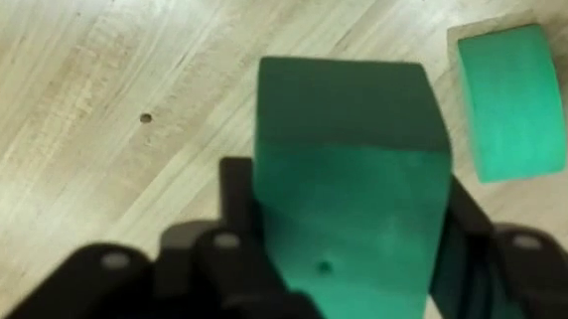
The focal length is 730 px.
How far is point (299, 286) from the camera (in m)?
0.16
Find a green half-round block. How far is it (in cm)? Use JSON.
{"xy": [505, 59], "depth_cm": 32.5}
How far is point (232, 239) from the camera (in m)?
0.13
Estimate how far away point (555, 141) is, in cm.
32.6
